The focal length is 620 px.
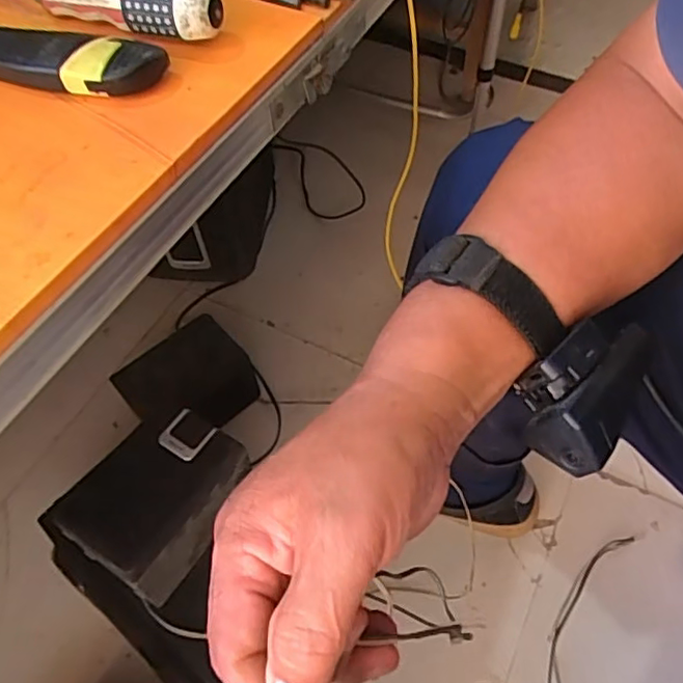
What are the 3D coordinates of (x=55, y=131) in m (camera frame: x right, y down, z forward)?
(-0.145, -0.107, 0.316)

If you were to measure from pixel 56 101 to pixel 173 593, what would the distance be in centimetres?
42.6

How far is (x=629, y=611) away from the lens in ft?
2.182

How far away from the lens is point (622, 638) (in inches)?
25.81

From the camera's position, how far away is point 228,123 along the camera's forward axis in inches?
12.76

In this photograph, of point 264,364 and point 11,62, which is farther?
point 264,364

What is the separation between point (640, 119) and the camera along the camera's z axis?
26.1cm

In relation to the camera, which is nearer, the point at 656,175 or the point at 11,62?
the point at 656,175

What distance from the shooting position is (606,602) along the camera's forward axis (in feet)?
2.200

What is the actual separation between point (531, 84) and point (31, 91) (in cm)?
100.9

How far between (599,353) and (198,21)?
0.269 m

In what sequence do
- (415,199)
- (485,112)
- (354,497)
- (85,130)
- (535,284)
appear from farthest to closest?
(485,112) > (415,199) > (85,130) > (535,284) > (354,497)

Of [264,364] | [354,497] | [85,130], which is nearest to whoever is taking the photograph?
[354,497]

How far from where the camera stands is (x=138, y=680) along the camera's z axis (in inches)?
25.46

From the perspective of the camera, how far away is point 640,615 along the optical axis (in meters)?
0.664

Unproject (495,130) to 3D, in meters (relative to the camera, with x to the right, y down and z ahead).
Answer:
(0.099, -0.135, 0.384)

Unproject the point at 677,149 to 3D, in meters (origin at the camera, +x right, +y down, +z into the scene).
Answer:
(0.148, -0.084, 0.261)

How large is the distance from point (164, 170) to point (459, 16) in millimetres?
668

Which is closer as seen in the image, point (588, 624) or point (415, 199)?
point (588, 624)

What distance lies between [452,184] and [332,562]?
0.911ft

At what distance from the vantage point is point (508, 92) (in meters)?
1.107

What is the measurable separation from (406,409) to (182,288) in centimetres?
72.8

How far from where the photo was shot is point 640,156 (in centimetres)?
26.0
